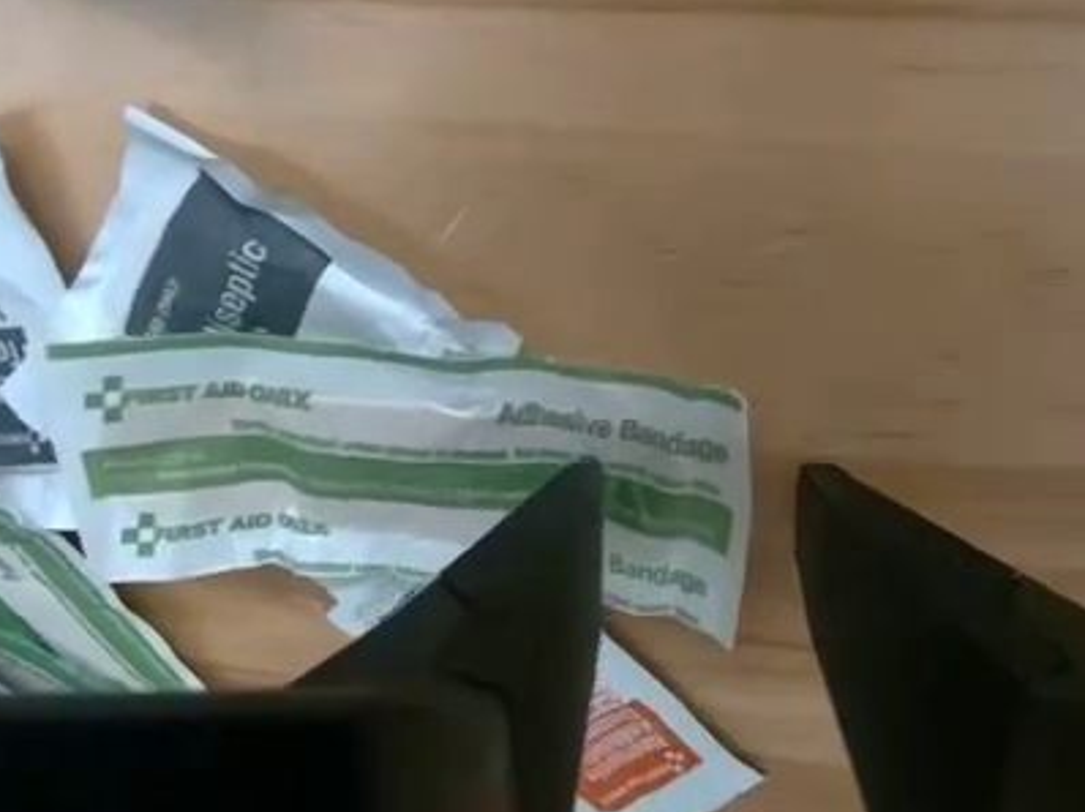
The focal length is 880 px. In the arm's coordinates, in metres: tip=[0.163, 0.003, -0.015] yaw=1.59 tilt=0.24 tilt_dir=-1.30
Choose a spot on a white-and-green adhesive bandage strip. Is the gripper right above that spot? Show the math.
White-and-green adhesive bandage strip: at (391, 464)
Spot straight below the gripper: (716, 494)
Gap right in the image ≈ -0.043 m
Gap up in the image ≈ 0.000 m
Image right, in the arm's axes = (cos(yaw), sin(yaw)) = (cos(1.59), sin(1.59)) = (-0.019, 1.000)
Image up, in the arm's axes = (-sin(yaw), cos(yaw)) = (-1.000, -0.019)
Move = gap right × image right + gap up × image up = -0.043 × (-0.019, 1.000) + 0.000 × (-1.000, -0.019) = (0.001, -0.043) m
New position = tip + move = (0.163, 0.003) + (0.001, -0.043) = (0.164, -0.040) m
Distance to move = √(0.001² + (-0.043)²) = 0.043 m
Lined up (within 0.02 m)? 0.043 ≥ 0.02, so no
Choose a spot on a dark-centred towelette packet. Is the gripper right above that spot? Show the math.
Dark-centred towelette packet: at (230, 262)
Spot straight below the gripper: (716, 494)
Gap right in the image ≈ -0.062 m
Gap up in the image ≈ 0.026 m
Image right, in the arm's axes = (cos(yaw), sin(yaw)) = (cos(1.59), sin(1.59)) = (-0.019, 1.000)
Image up, in the arm's axes = (-sin(yaw), cos(yaw)) = (-1.000, -0.019)
Move = gap right × image right + gap up × image up = -0.062 × (-0.019, 1.000) + 0.026 × (-1.000, -0.019) = (-0.025, -0.062) m
New position = tip + move = (0.163, 0.003) + (-0.025, -0.062) = (0.138, -0.059) m
Distance to move = √((-0.025)² + (-0.062)²) = 0.067 m
Lined up (within 0.02 m)? 0.067 ≥ 0.02, so no
